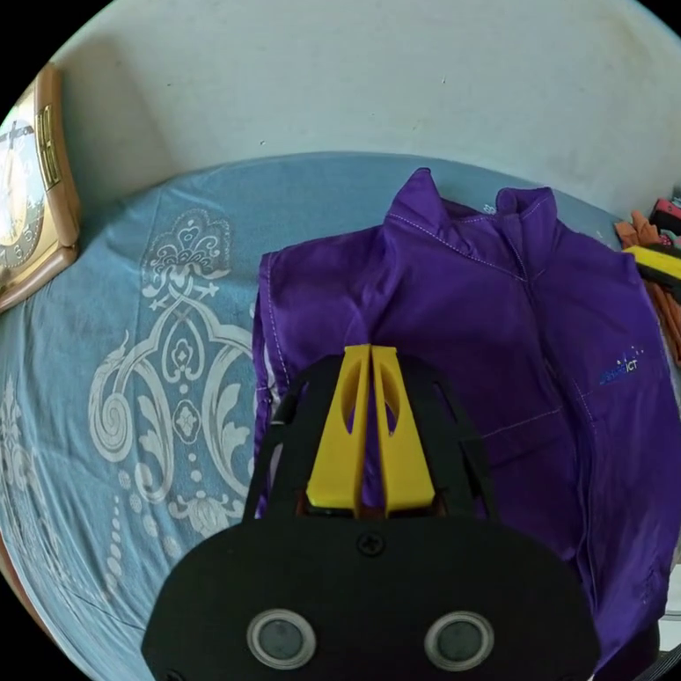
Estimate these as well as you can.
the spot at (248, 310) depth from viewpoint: 267 mm.
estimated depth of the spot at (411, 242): 266 mm.
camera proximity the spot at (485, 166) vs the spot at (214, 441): The spot at (214, 441).
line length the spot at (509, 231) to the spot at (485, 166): 337 mm.
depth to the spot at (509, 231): 288 mm.
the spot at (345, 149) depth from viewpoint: 419 mm.
